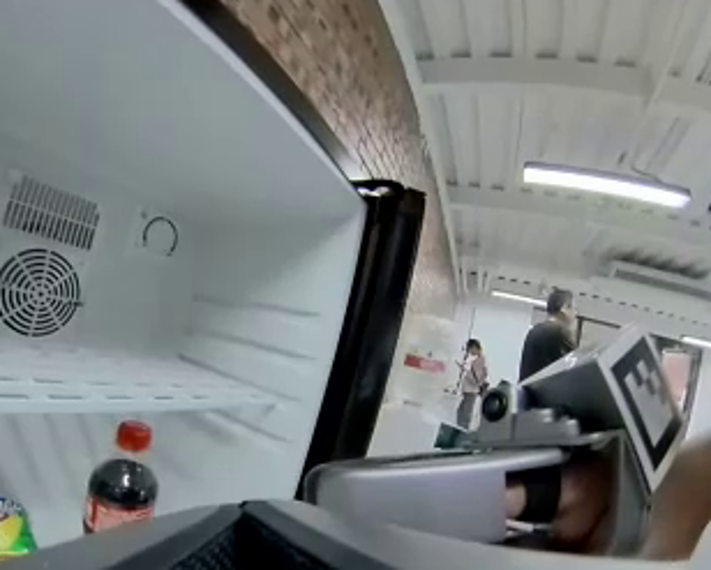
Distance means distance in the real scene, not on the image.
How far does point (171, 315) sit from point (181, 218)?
0.111m

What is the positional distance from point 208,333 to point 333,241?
0.158m

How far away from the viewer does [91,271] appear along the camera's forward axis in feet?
0.847

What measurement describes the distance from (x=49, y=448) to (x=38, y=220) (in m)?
0.224

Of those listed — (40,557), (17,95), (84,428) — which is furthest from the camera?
(84,428)

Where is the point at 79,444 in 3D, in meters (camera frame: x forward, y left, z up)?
(0.254, 0.272, -0.162)

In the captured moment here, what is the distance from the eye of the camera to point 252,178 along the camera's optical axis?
266mm

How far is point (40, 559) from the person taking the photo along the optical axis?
4.0 centimetres

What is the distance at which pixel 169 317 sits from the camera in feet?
1.142

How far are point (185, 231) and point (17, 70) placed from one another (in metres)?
0.248

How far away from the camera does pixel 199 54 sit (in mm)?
144

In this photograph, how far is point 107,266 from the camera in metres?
0.275

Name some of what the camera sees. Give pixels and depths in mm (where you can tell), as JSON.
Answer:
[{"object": "red cap", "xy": [135, 437], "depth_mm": 208}, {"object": "wire shelf", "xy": [3, 377]}, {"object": "fan grille", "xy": [35, 291], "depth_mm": 207}]

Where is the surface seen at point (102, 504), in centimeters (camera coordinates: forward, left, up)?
(18.0, 17.9, -16.6)

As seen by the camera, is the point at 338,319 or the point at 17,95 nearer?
the point at 17,95

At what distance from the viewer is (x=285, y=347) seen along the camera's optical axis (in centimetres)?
30.8

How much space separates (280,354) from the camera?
1.011ft
